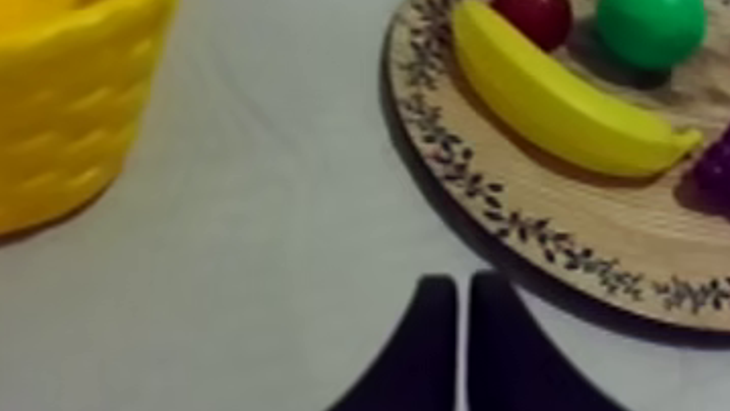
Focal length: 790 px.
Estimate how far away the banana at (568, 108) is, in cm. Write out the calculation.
Real span: about 13.3 cm
Edges: (453, 39), (667, 168)
Span in the image = sqrt((667 - 453)^2 + (168 - 39)^2) = 250 px
Depth = focal length * real span / span in the image = 790 * 13.3 / 250 = 42.0 cm
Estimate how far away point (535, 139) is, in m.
0.402
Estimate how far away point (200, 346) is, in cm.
29.3
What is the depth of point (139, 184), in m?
0.341
